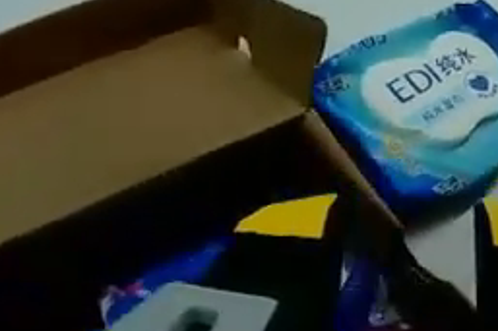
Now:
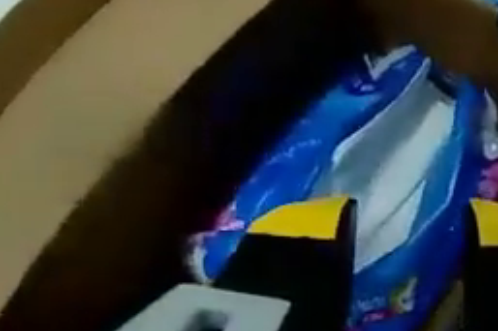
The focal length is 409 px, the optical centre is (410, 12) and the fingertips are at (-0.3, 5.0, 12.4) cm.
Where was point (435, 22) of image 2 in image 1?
[351, 215]
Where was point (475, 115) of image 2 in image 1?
[369, 288]
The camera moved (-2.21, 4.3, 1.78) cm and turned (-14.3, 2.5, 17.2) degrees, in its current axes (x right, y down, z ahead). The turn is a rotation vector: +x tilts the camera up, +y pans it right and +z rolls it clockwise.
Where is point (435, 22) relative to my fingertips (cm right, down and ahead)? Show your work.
Same point in image 1: (351, 215)
Lens distortion: too large to triangulate
Depth: about 15.2 cm
Right of the camera = (x - centre x) * depth / focal length = (435 - 410) * 15.2 / 409 = 0.9 cm
Down from the camera = (y - centre y) * depth / focal length = (22 - 12) * 15.2 / 409 = 0.4 cm
Offset = (right, down, depth) - fingertips = (0.9, 0.4, 15.2) - (-0.3, 5.0, 12.4) = (1.2, -4.6, 2.8) cm
Is that point where the fingertips would close? no
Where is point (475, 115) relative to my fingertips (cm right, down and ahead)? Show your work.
Same point in image 1: (369, 288)
Lens distortion: noticeable, but triangulation still works here
With the camera's turn undone = (369, 288) rotated by (14.3, -2.5, -17.2) degrees = (417, 162)
Parallax in x = 417 - 475 = -58 px
Pixels from centre = 417 - 410 = 7 px
Depth = (focal length * move right - pixels from centre * move ahead) / parallax = (409 * (-2.21) - 7 * 1.78) / (-58) = (-903.89 - 12.46) / (-58) = -916.35 / (-58) = 15.8 cm
Right of the camera: about 2.6 cm
Down from the camera: about 4.1 cm
Offset = (right, down, depth) - fingertips = (2.6, 4.1, 15.8) - (-0.3, 5.0, 12.4) = (2.9, -0.9, 3.4) cm
Is that point where the fingertips would close? no
